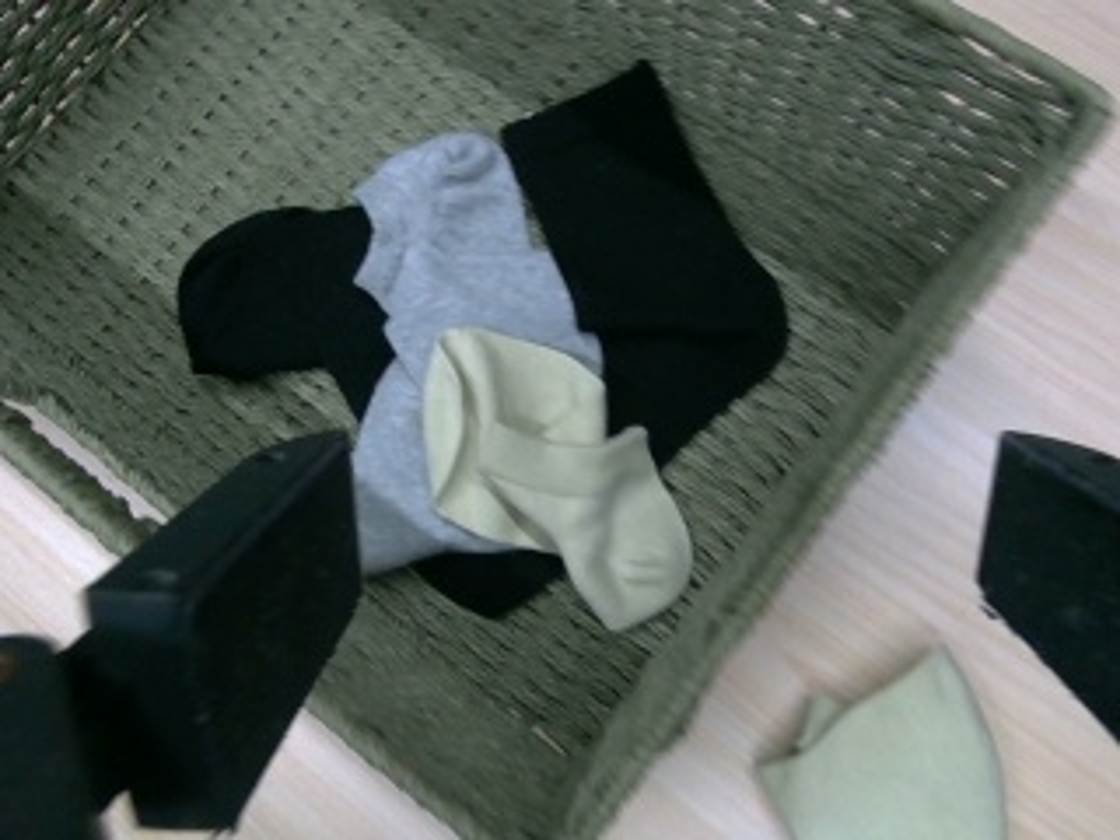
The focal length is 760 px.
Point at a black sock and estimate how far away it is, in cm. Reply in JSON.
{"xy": [673, 292], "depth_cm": 31.3}
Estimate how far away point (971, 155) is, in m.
0.250
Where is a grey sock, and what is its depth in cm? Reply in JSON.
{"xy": [453, 271], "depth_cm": 31.1}
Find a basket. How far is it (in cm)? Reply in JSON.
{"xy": [890, 131], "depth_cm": 26.5}
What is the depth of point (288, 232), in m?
0.325
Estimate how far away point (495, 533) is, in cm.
29.0
